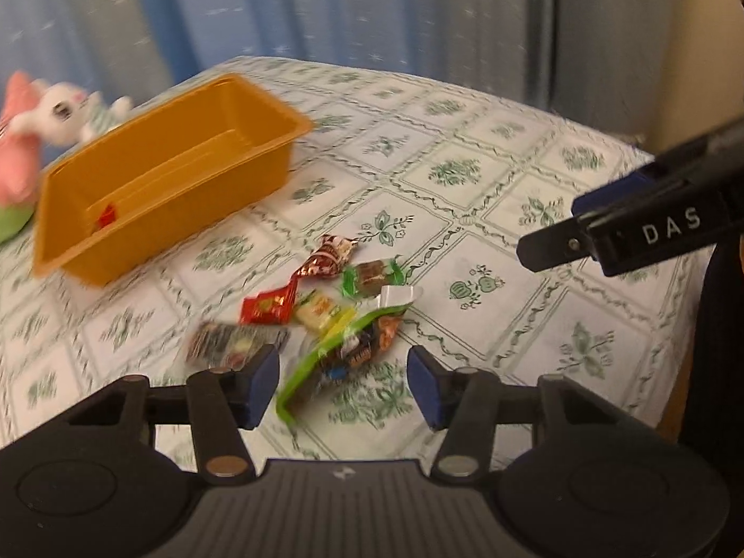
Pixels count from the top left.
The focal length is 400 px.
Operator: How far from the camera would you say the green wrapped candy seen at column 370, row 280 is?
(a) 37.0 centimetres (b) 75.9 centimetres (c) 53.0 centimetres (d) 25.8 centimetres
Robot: d
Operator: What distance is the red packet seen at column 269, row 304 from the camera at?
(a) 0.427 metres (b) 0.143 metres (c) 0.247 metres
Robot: c
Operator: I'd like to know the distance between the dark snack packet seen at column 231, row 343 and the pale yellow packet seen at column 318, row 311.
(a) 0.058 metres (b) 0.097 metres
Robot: a
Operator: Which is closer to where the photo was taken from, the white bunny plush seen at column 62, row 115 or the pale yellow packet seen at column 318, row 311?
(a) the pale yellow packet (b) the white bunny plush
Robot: a
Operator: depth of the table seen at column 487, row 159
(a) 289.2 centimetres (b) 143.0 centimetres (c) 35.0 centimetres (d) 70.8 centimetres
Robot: c
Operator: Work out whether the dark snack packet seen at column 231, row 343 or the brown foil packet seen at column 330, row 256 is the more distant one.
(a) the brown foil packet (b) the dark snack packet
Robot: a
